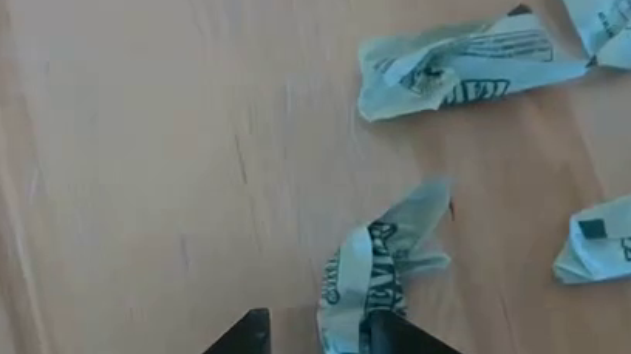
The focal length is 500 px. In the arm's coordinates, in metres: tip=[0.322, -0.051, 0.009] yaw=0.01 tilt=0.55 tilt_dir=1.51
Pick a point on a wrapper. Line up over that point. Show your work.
Wrapper: at (342, 347)
Spot straight below the gripper: (322, 332)
Offset right in the picture ≈ 0.004 m
Offset up in the picture ≈ -0.003 m
Picture right, in the arm's axes = (cos(yaw), sin(yaw)) = (cos(0.01), sin(0.01)) = (1.000, 0.010)
Picture up, in the arm's axes = (-sin(yaw), cos(yaw)) = (-0.010, 1.000)
Move = offset right × picture right + offset up × picture up = 0.004 × (1.000, 0.010) + (-0.003) × (-0.010, 1.000) = (0.004, -0.003) m
New position = tip + move = (0.322, -0.051) + (0.004, -0.003) = (0.326, -0.054) m
Length of the move = √(0.004² + (-0.003)²) = 0.005 m
Lined up before moving (within 0.02 m)? 0.005 < 0.02, so yes
